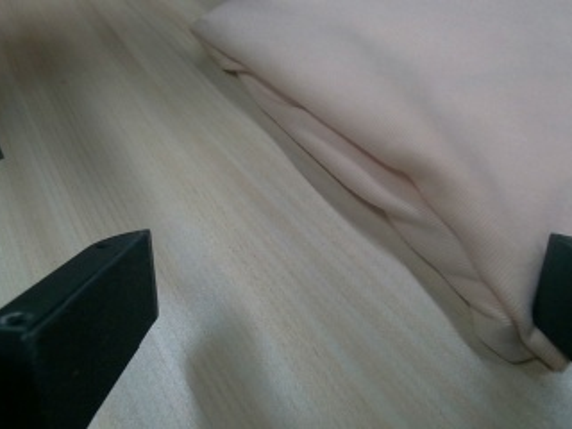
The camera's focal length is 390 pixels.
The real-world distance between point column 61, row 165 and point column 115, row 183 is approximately 2.6 cm.
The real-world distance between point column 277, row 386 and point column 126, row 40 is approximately 16.5 cm.
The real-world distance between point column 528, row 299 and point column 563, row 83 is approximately 7.2 cm.
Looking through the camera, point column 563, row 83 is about 11.1 cm away.
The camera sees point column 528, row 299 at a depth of 8.0 cm.
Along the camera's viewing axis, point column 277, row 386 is 9.9 cm out.
